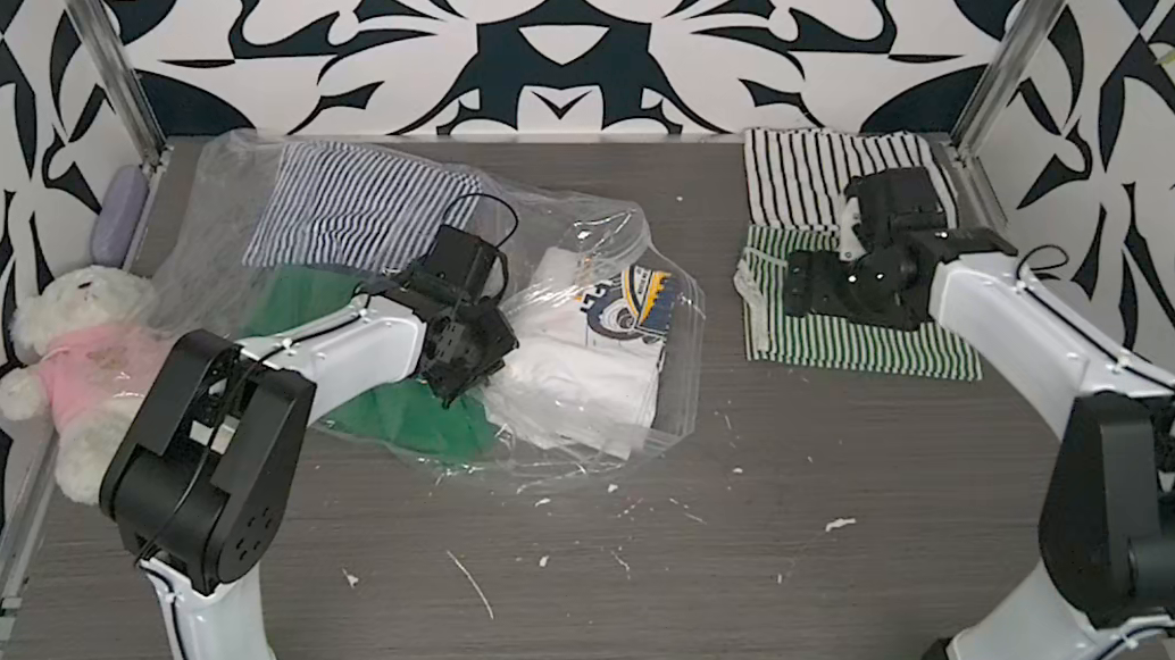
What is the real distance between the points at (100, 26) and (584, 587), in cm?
88.0
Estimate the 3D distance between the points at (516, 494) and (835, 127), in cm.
70.3
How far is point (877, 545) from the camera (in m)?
0.876
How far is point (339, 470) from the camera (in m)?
0.890
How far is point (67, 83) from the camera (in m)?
1.051
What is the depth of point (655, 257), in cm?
98.5
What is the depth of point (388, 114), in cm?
123.6
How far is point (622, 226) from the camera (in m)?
0.991
